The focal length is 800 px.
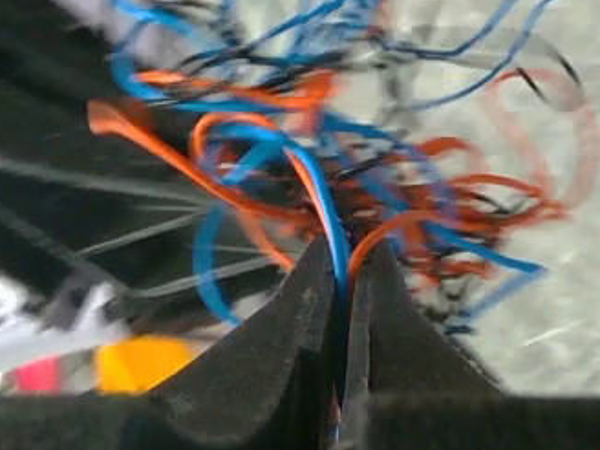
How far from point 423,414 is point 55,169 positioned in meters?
0.17

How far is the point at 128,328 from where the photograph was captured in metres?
0.53

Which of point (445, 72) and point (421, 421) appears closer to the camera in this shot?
point (421, 421)

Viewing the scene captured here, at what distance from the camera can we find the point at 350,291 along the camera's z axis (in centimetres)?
11.2

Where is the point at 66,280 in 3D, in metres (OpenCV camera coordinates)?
(-0.065, 0.015, 0.235)

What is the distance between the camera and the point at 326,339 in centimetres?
9.6

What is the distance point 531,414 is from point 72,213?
0.20 meters

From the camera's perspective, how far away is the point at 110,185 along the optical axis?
0.19 meters

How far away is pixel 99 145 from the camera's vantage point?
194mm

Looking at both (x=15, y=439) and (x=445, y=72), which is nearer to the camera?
(x=15, y=439)

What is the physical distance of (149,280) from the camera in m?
0.23

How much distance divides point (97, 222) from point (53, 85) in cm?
4.0

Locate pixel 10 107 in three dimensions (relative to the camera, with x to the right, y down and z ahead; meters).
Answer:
(-0.067, -0.028, 0.190)

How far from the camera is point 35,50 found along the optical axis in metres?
0.19

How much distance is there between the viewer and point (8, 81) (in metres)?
0.19

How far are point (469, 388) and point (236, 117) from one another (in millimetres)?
123

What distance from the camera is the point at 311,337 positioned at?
9.4cm

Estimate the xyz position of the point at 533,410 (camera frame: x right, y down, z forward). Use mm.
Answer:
(10, 8, 33)

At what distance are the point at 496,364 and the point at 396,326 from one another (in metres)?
0.36

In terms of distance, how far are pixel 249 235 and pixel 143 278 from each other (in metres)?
0.04
